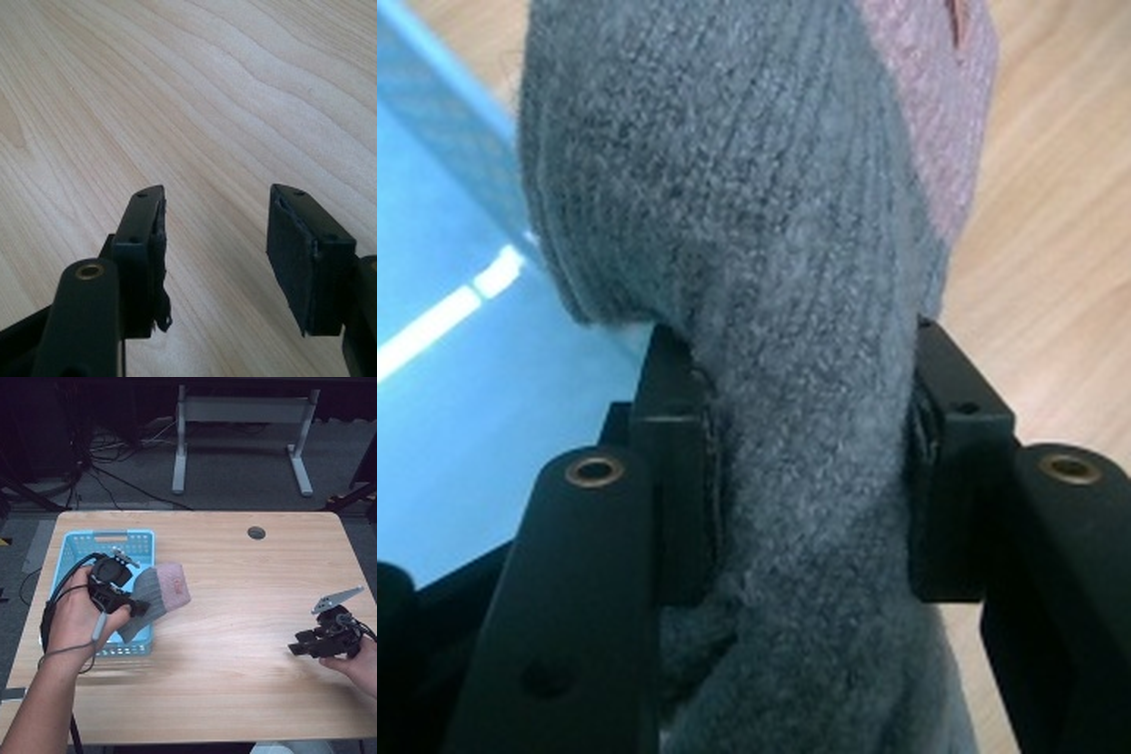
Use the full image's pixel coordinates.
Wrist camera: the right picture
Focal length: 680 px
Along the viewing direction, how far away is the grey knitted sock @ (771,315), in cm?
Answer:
8.2
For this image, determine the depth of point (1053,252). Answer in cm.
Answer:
29.3
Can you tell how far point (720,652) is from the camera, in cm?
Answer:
8.8
